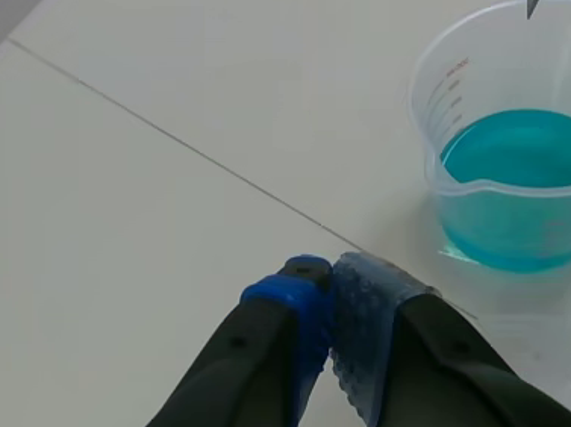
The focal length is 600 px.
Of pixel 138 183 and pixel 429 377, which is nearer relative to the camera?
pixel 429 377

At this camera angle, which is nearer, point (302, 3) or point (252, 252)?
point (252, 252)

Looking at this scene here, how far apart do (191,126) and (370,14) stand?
0.13m

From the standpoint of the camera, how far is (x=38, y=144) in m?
0.41

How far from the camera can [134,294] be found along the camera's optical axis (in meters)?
0.33

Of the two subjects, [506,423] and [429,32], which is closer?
[506,423]

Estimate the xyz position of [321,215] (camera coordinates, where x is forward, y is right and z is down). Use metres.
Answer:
(0.320, 0.019, 0.002)

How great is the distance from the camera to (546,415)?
63 millimetres

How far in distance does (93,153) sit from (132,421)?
180mm

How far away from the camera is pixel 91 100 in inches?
16.24

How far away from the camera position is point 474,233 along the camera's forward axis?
25.5 centimetres

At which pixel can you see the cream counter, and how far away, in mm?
[93,190], 373 mm

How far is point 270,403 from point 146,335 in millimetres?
247

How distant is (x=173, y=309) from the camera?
317 millimetres

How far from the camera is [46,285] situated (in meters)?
0.35

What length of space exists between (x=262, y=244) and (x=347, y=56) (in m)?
0.13

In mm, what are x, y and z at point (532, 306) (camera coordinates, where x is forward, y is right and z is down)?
(267, 111, 42)

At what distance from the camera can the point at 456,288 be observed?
11.06 inches
